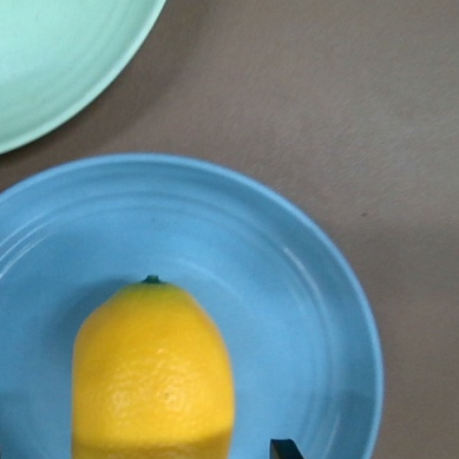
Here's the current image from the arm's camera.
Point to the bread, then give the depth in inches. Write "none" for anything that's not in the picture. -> none
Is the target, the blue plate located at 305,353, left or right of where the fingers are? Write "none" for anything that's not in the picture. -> right
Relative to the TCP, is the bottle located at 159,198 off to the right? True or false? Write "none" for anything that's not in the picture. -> none
